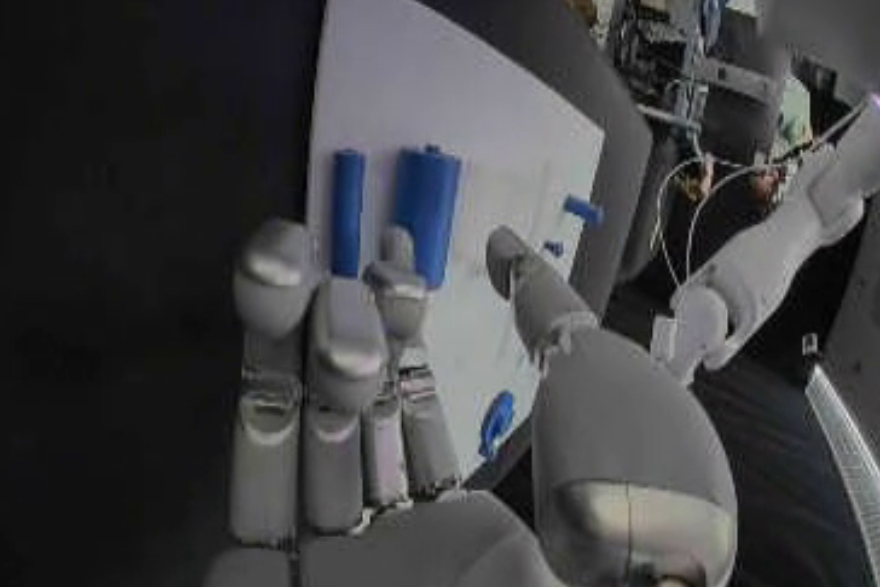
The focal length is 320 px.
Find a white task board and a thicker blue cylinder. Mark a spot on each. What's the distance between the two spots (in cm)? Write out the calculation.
White task board: pixel (402, 54), depth ~ 14.6 cm
Thicker blue cylinder: pixel (429, 211), depth ~ 16.3 cm
Gap across the image ~ 6.6 cm
Depth gap = 16.3 - 14.6 = 1.7 cm
Distance = sqrt(gap across the image**2 + depth gap**2) = sqrt(6.6**2 + 1.7**2) = 6.8 cm
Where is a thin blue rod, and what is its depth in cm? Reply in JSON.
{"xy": [346, 211], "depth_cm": 13.6}
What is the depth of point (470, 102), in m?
0.19
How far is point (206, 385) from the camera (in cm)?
12.7
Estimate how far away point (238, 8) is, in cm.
8.6
